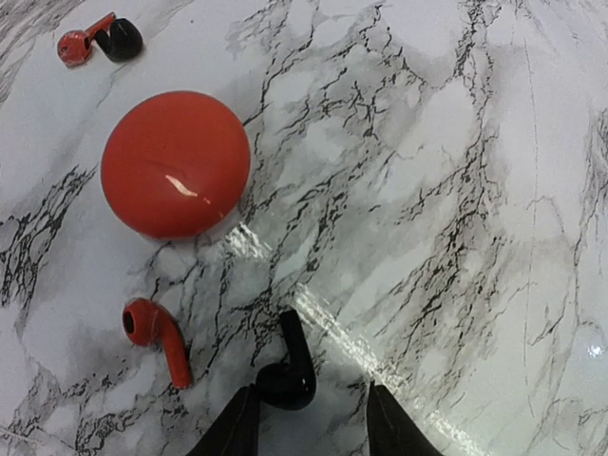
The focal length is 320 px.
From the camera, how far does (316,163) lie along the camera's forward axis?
0.112 m

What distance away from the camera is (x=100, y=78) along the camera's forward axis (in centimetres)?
10.7

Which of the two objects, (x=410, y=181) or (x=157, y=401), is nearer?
(x=157, y=401)

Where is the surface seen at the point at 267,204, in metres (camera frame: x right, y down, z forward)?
(-0.014, -0.010, 0.107)

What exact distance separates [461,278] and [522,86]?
4.49 inches

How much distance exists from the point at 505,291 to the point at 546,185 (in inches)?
2.34

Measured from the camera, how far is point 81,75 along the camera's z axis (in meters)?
0.106

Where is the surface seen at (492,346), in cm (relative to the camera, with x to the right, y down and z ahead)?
(7.3, 4.5, 11.0)

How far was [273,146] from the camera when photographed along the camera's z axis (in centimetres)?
11.1

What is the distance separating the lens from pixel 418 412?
102 mm

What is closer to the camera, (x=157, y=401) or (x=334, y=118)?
(x=157, y=401)

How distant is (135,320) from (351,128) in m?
0.099

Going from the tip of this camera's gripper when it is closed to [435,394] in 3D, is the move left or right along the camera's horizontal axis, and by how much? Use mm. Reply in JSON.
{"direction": "right", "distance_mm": 46}

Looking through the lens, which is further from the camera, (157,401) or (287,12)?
(287,12)

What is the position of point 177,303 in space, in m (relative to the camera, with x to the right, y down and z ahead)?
(-0.044, 0.023, 0.098)

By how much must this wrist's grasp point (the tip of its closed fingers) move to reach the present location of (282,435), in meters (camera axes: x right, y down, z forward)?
(-0.010, 0.016, 0.003)

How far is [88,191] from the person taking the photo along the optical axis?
10.0 cm

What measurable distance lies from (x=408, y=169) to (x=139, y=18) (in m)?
0.141

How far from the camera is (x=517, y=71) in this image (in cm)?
13.6

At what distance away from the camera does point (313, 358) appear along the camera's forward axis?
0.332 ft

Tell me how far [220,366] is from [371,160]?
90 mm

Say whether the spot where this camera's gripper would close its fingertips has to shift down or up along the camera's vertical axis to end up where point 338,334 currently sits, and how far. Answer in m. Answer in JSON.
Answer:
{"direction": "up", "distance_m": 0.020}

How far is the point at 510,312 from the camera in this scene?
113 mm

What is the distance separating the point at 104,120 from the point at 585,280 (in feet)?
0.768

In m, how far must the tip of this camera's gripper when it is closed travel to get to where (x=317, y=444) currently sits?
0.021
